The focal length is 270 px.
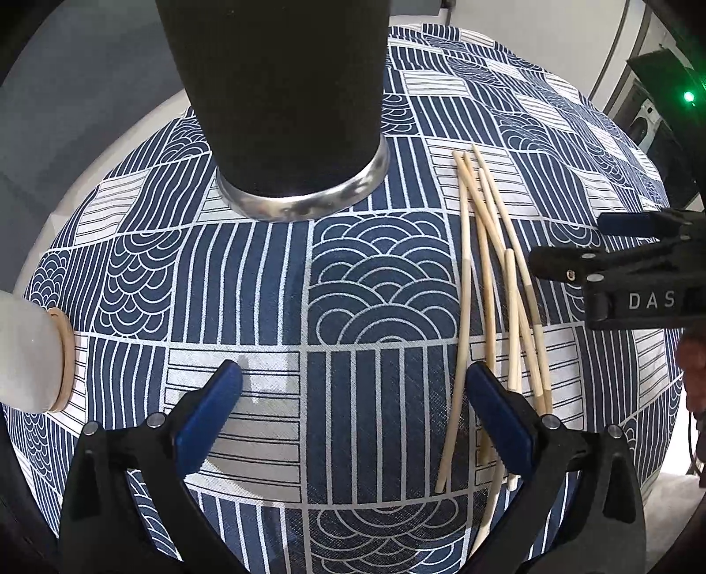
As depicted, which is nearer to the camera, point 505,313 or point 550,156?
point 505,313

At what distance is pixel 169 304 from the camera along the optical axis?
0.124m

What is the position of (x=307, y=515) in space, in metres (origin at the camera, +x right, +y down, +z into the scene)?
(-0.019, 0.100, 0.087)

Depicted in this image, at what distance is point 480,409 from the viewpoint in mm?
93

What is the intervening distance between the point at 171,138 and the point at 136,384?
0.213 meters

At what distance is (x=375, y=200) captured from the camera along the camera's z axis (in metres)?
0.150

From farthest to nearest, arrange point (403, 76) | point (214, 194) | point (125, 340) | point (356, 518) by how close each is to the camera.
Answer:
point (403, 76), point (214, 194), point (125, 340), point (356, 518)

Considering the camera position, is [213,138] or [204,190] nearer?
[213,138]

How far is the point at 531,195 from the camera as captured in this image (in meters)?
0.156

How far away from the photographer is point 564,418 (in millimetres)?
100

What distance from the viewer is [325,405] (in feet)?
0.353

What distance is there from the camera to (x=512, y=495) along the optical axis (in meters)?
0.086

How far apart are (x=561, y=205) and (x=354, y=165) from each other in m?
0.160

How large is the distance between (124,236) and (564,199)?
13.17 inches

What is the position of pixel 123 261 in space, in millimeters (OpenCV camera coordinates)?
(-153, -18, 134)

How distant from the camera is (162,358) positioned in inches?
4.43

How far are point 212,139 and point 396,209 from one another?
10.7cm
